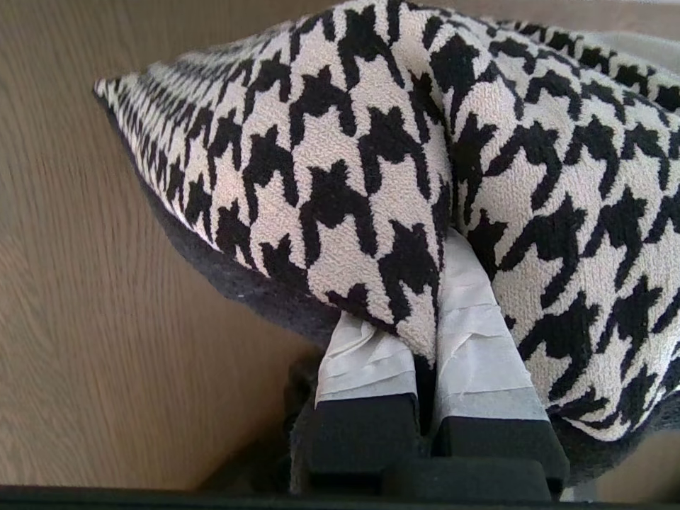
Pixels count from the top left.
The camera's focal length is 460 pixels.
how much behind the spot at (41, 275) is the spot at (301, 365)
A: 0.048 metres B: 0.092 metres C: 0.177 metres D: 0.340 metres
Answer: C: 0.177 metres
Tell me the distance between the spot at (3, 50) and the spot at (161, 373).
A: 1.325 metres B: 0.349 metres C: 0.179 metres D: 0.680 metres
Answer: B: 0.349 metres
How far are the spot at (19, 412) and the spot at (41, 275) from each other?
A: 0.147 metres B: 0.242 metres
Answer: A: 0.147 metres
